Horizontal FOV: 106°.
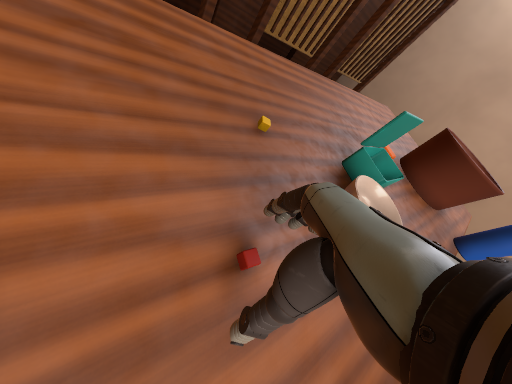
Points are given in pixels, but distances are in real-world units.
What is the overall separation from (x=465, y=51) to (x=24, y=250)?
111.35 inches

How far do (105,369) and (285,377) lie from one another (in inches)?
5.83

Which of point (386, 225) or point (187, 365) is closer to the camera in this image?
point (386, 225)

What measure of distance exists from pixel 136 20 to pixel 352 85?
2.765 metres

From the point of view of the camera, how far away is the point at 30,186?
0.488ft

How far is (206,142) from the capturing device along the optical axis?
0.868 ft

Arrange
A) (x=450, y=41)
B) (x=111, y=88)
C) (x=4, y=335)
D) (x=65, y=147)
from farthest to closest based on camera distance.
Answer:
(x=450, y=41) → (x=111, y=88) → (x=65, y=147) → (x=4, y=335)

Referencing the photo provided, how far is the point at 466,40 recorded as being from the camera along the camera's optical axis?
167.3cm

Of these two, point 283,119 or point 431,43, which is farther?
point 431,43

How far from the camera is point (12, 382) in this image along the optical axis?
0.350ft

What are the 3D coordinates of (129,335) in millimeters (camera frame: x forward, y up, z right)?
(139, -104, -91)

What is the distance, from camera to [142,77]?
259mm

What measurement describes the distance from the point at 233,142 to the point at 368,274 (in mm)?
259

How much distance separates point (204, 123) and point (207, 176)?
0.091 m

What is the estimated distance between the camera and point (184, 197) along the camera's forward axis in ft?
0.690

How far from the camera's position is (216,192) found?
0.771 feet

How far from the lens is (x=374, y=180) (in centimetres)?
36.6

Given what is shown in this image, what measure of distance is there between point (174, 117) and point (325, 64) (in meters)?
2.505

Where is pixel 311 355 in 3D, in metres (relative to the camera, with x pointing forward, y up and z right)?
(0.202, -0.172, 0.058)

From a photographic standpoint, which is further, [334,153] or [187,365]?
[334,153]

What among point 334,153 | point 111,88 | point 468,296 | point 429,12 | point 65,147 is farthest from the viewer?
point 429,12

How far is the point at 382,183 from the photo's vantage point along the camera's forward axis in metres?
0.393

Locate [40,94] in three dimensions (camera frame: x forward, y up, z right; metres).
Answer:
(0.183, 0.093, -0.205)
